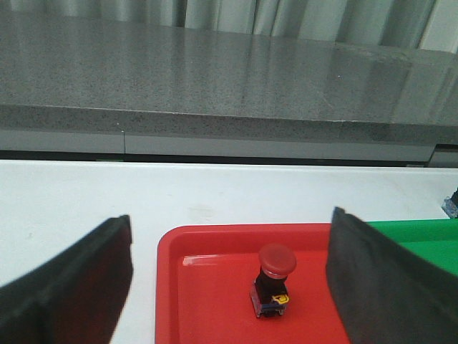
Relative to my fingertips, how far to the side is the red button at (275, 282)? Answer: 5.0 cm to the right
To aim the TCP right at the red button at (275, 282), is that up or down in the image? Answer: Down
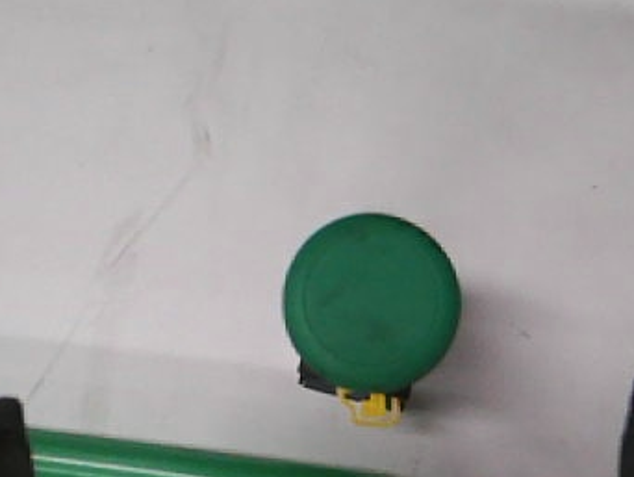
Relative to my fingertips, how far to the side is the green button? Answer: 0.9 cm to the right
